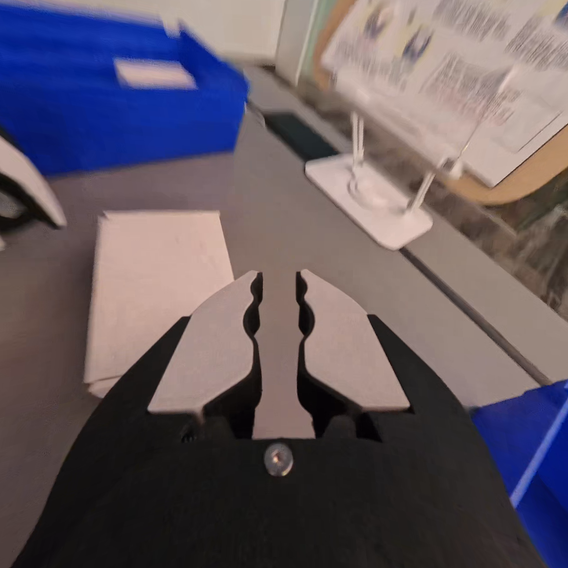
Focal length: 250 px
(1) Looking at this photo, what's the depth of the point at 532,375?
Solution: 325 millimetres
(2) Looking at this photo, what's the depth of the point at 236,36?
Solution: 2567 millimetres
(3) Looking at this photo, what's the depth of the point at 375,205?
Solution: 437 millimetres
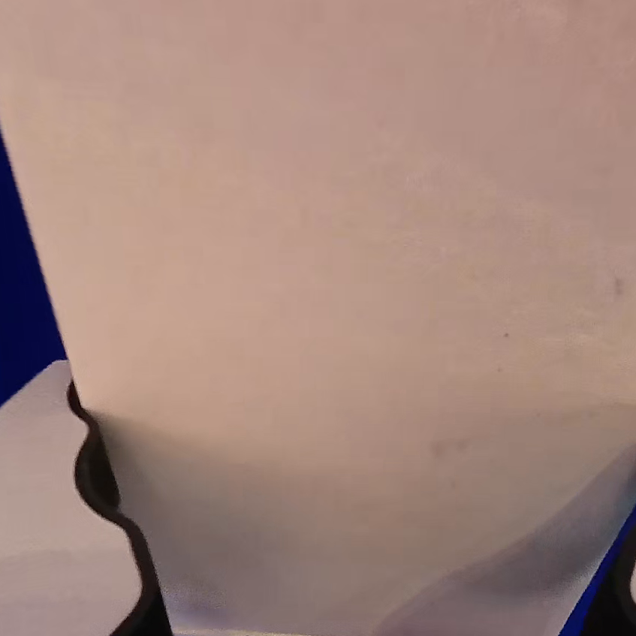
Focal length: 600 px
(4) Looking at this photo, what's the depth of the point at 327,618?
Solution: 136 millimetres
(5) Looking at this photo, what's the depth of the point at 332,508?
Solution: 115 millimetres
(6) Looking at this photo, what's the depth of the point at 351,149?
Solution: 77 millimetres
